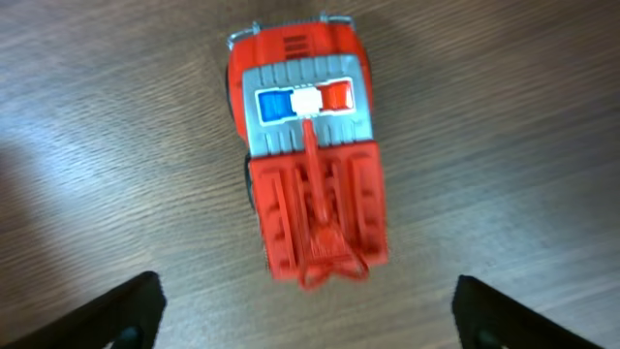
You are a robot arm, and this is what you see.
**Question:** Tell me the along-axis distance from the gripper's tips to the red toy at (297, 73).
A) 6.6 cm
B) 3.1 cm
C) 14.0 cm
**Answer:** B

